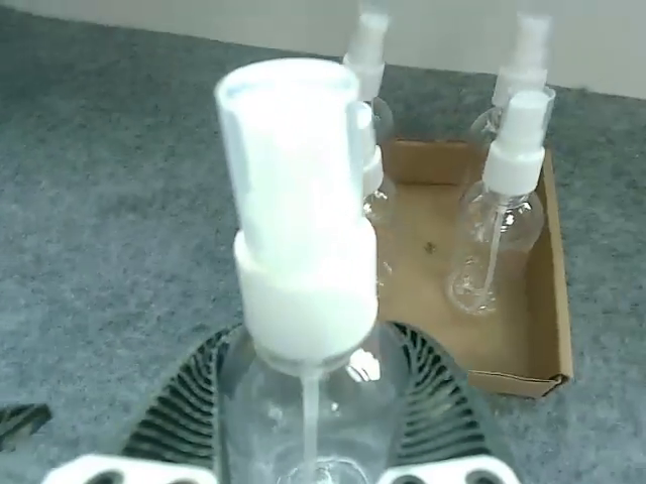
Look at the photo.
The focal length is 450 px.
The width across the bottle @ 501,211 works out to 0.036 m.
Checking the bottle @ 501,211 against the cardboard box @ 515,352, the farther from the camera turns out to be the cardboard box.
